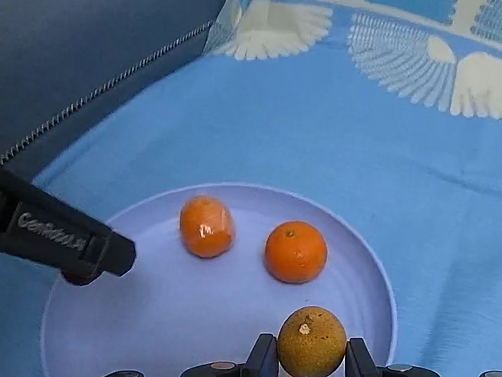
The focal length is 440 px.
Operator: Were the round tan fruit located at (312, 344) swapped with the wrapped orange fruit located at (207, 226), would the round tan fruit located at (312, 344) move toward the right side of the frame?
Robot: No
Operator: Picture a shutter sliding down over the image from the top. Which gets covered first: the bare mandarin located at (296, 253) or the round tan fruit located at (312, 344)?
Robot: The bare mandarin
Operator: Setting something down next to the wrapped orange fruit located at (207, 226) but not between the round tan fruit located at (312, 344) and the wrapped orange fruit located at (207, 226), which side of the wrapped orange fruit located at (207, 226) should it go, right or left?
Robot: Left
